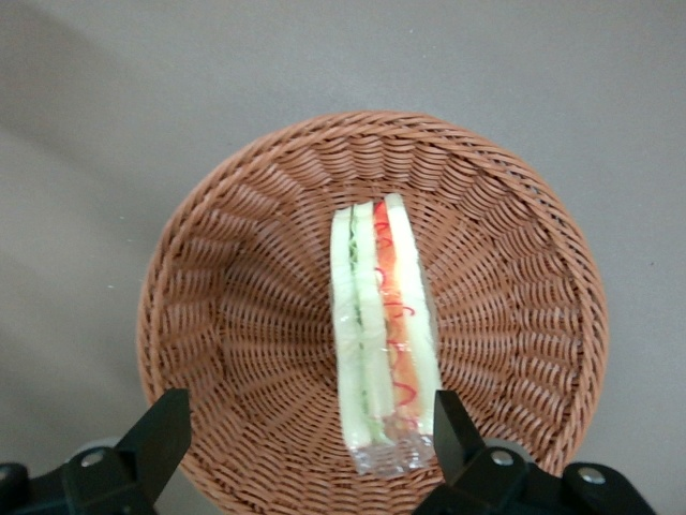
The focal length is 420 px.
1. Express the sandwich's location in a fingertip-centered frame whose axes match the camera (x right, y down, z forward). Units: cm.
(3.2, -2.1, 5.0)
